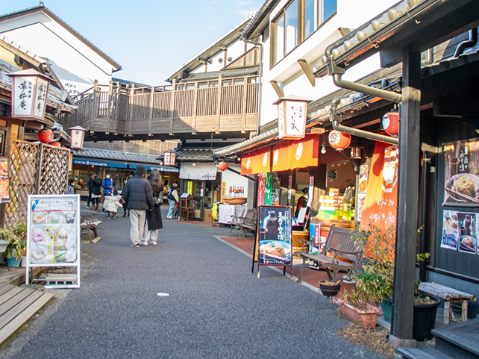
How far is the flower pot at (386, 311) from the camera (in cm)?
529.3
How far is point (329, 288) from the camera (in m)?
6.773
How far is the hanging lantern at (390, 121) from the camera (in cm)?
583.2
